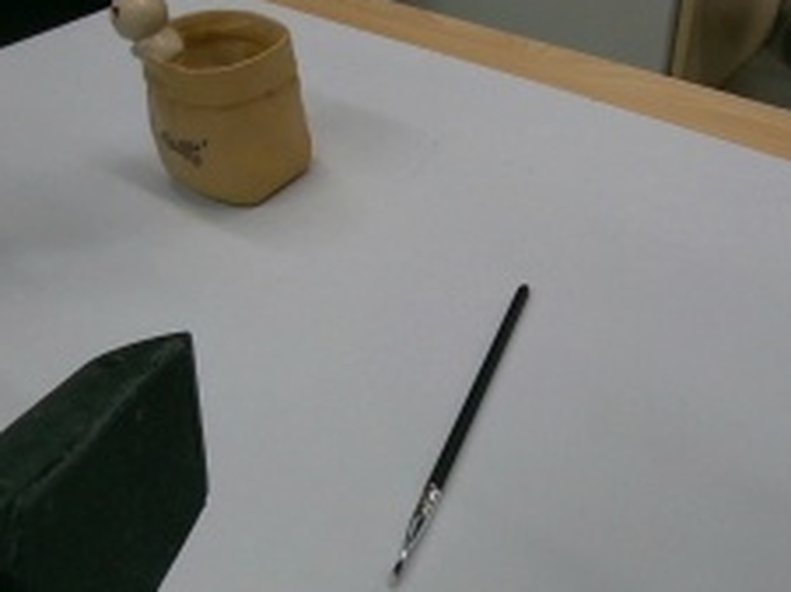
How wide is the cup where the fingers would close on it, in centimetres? ~7.6 cm
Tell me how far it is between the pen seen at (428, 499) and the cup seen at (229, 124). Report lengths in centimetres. ~21.4 cm
